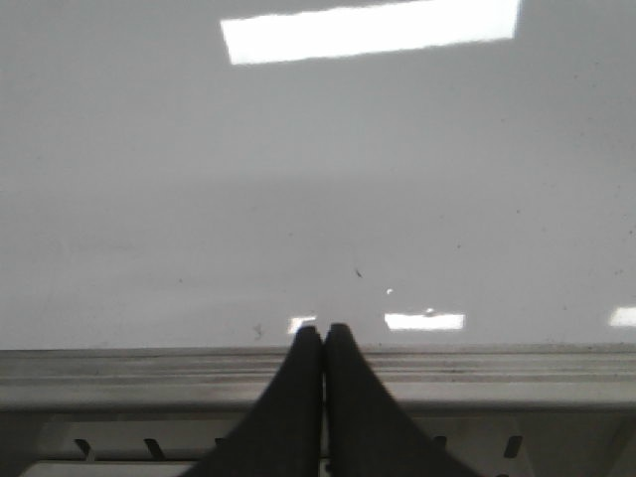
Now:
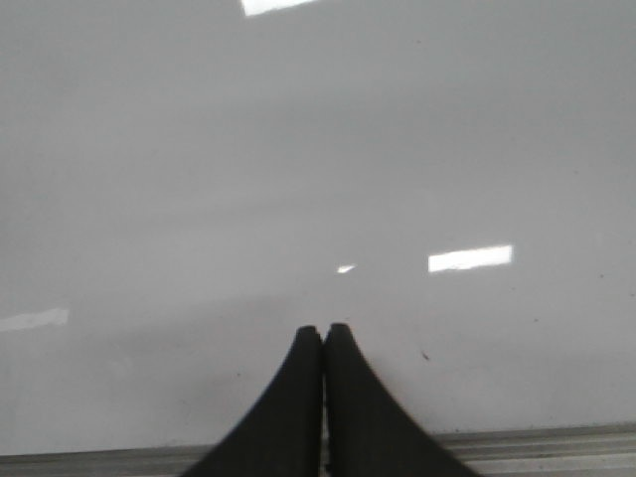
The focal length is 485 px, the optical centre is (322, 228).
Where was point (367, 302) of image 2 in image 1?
[309, 230]
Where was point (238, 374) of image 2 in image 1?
[178, 289]
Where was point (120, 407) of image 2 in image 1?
[53, 313]
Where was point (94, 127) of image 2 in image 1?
[70, 43]
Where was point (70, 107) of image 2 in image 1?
[50, 23]
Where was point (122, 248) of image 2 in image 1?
[79, 158]
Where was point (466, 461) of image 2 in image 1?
[385, 372]
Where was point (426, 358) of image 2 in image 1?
[359, 286]
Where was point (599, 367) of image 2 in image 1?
[514, 303]
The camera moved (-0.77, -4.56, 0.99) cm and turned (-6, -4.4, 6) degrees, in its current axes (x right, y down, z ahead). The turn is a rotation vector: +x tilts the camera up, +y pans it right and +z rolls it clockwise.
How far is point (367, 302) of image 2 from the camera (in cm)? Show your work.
Same point in image 1: (309, 230)
Lens distortion: small
With the camera's turn undone = (309, 230) rotated by (6, 4.4, -6) degrees = (344, 178)
Parallax in y = 178 - 302 = -124 px
Pixels from centre = 178 - 228 = -50 px
Depth = (focal length * move down - pixels from centre * move ahead) / parallax = (485 * (-4.56) - (-50) * 0.99) / (-124) = (-2211.6 - (-49.5)) / (-124) = -2162.1 / (-124) = 17.4 cm
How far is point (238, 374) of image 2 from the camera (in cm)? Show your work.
Same point in image 1: (178, 289)
Lens distortion: small
With the camera's turn undone = (178, 289) rotated by (6, 4.4, -6) degrees = (223, 250)
Parallax in y = 250 - 374 = -124 px
Pixels from centre = 250 - 228 = 22 px
Depth = (focal length * move down - pixels from centre * move ahead) / parallax = (485 * (-4.56) - 22 * 0.99) / (-124) = (-2211.6 - 21.78) / (-124) = -2233.38 / (-124) = 18.0 cm
